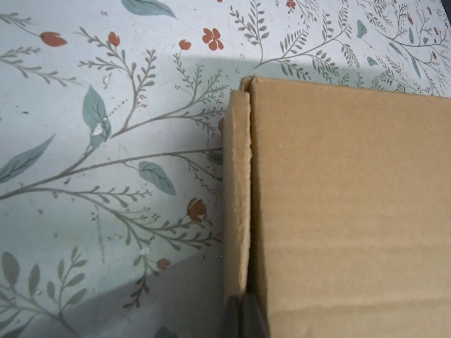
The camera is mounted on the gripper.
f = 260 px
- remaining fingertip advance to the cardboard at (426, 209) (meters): 0.045
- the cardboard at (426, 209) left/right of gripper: right
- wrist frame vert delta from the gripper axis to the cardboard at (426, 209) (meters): up: 0.010
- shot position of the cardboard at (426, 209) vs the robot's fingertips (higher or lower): higher
